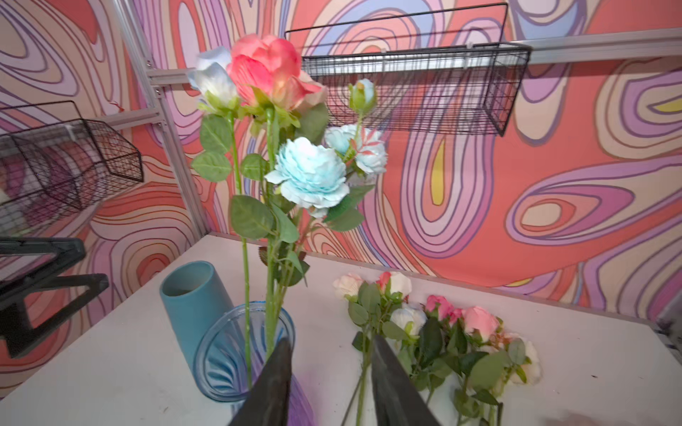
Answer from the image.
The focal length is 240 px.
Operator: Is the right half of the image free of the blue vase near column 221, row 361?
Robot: yes
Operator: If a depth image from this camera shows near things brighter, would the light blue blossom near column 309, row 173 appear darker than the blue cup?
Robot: no
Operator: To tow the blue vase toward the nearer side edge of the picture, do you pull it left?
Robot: yes
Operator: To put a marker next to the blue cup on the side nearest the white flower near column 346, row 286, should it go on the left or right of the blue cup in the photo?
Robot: right
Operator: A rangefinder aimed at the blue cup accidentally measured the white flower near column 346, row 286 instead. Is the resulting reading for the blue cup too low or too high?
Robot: too high
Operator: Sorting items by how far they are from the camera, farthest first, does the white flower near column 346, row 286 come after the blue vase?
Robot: no
